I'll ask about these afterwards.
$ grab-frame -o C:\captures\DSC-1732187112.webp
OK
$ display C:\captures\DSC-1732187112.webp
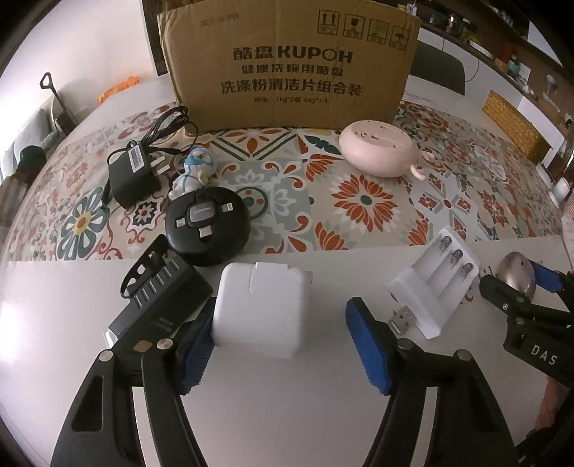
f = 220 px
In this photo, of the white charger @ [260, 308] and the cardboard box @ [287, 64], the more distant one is the cardboard box.
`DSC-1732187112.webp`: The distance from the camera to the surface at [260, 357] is 11.0cm.
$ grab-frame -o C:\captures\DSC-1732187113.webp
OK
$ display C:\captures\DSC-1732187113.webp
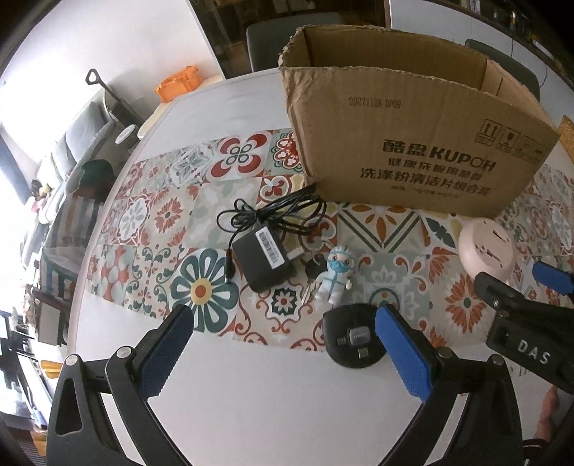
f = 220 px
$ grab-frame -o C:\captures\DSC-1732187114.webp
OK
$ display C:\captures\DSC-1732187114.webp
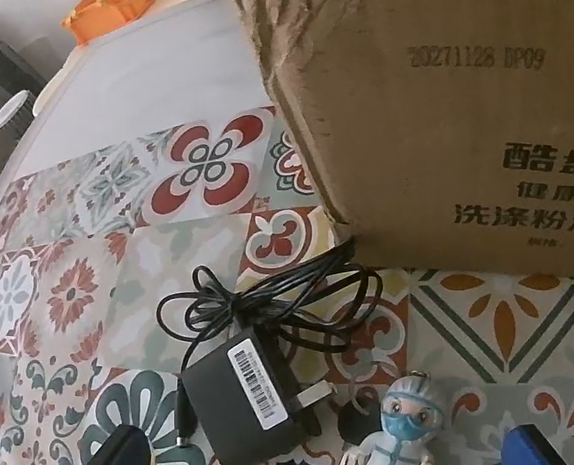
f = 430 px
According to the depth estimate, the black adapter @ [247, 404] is 16.2cm from the camera.
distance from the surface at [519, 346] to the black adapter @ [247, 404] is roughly 12.2cm
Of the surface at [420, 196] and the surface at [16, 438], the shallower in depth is the surface at [420, 196].
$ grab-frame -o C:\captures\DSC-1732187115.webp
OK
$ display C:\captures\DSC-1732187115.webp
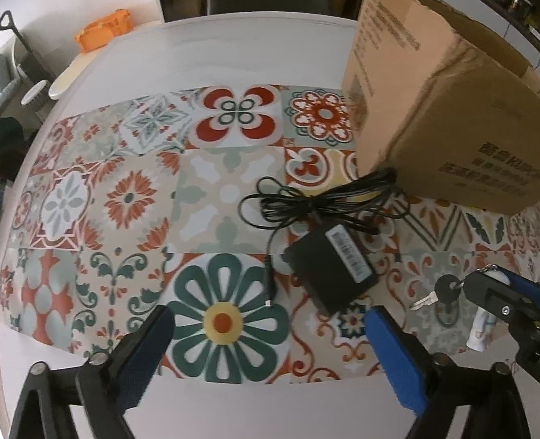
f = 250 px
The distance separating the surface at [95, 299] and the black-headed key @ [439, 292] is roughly 25.5cm.
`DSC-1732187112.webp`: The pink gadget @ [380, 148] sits 14.6cm from the camera.
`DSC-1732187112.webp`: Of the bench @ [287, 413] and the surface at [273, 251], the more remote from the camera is the surface at [273, 251].
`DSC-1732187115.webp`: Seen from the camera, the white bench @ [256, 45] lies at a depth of 30.7cm.
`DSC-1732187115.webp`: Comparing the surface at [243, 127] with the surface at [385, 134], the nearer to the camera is the surface at [385, 134].
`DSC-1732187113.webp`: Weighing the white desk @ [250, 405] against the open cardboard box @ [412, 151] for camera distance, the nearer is the open cardboard box.
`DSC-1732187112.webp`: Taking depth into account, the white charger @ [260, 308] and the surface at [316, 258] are 5.7cm apart.
